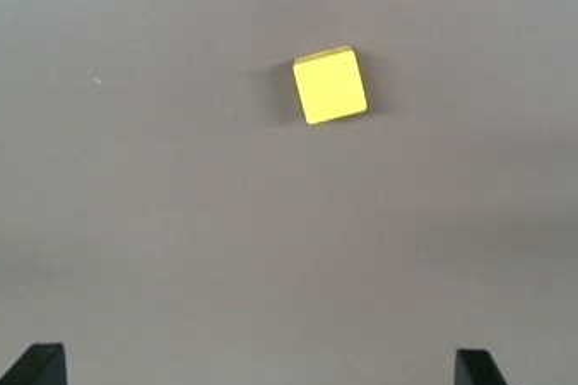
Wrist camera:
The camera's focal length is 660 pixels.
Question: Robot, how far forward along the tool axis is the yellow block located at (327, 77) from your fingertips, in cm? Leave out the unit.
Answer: 36.4

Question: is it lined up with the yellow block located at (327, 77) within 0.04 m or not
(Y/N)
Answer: N

